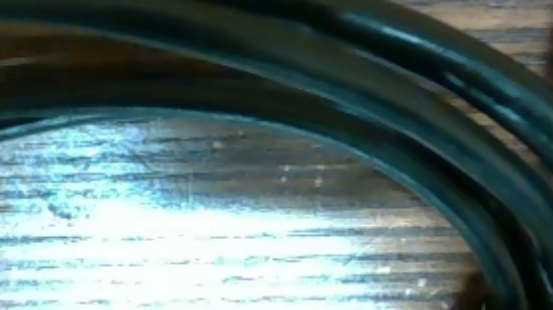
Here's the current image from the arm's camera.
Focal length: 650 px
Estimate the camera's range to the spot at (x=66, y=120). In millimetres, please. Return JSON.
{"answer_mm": 69}
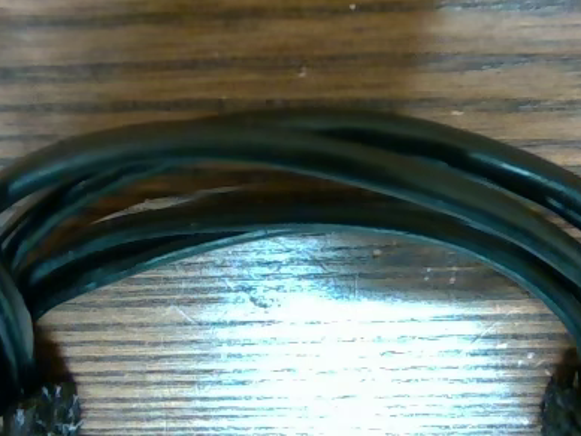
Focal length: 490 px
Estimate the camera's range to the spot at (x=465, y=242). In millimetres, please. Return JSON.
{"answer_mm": 71}
